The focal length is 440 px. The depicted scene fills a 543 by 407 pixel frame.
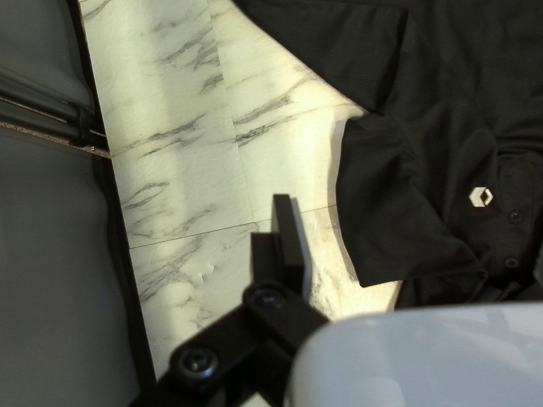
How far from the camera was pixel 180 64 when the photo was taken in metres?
0.524

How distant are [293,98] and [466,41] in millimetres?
190

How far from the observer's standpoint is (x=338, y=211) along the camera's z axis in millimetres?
492

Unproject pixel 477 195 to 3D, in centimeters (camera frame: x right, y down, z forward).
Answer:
(21.4, -0.8, 48.3)

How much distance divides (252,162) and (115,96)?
187 millimetres

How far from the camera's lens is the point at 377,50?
497mm

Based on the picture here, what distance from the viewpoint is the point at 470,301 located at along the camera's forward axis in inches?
18.92

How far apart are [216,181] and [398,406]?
46.4 cm

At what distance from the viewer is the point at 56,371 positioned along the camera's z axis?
38.1 centimetres

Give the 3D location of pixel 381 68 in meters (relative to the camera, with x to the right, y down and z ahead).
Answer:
(0.117, -0.145, 0.494)

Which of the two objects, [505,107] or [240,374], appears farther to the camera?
[505,107]

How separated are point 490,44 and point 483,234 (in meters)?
0.202

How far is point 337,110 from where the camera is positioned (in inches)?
20.04

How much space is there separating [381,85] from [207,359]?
0.453m

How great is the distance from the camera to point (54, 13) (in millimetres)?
502

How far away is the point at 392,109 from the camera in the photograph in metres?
0.483

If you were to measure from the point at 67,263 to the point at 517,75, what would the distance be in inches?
19.96

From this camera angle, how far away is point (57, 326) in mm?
395

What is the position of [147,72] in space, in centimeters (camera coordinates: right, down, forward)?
(-14.9, -15.8, 52.7)

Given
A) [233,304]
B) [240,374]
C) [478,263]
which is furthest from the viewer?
[233,304]

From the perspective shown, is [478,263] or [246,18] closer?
[478,263]

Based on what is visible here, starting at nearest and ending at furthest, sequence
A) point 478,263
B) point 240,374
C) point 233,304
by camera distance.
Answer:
point 240,374 < point 478,263 < point 233,304
